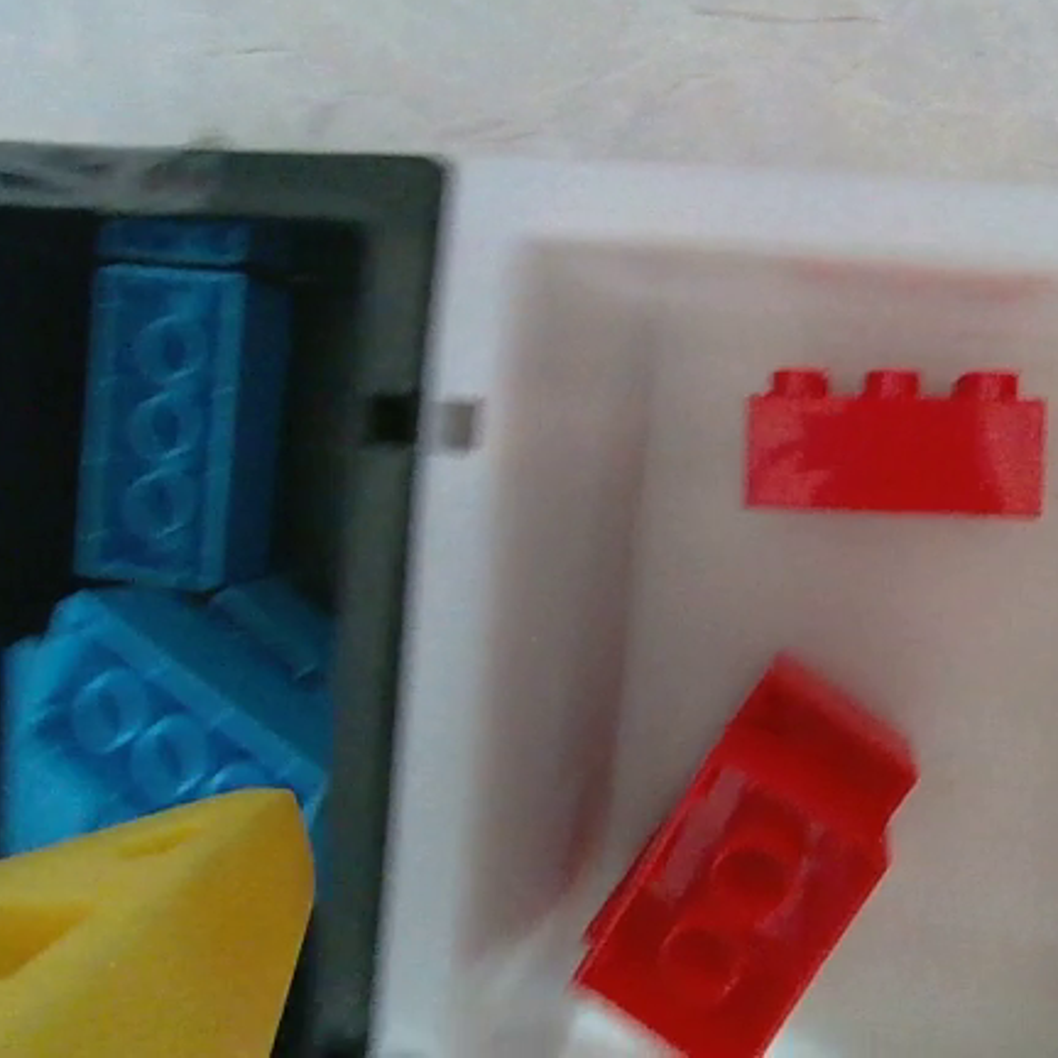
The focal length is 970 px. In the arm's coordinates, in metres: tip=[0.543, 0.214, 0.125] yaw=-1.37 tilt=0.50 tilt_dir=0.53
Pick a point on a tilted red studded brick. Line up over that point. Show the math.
Tilted red studded brick: at (748, 863)
Spot straight below the gripper: (769, 669)
Gap right in the image ≈ -0.001 m
Gap up in the image ≈ -0.025 m
Image right, in the arm's axes = (cos(yaw), sin(yaw)) = (cos(-1.37), sin(-1.37)) = (0.199, -0.980)
Image up, in the arm's axes = (-sin(yaw), cos(yaw)) = (0.980, 0.199)
Move = gap right × image right + gap up × image up = -0.001 × (0.199, -0.980) + (-0.025) × (0.980, 0.199) = (-0.025, -0.004) m
Goal = tip + move = (0.543, 0.214) + (-0.025, -0.004) = (0.518, 0.210) m
Distance to move = √((-0.025)² + (-0.004)²) = 0.025 m
Lined up before moving (within 0.02 m)? 0.025 ≥ 0.02, so no
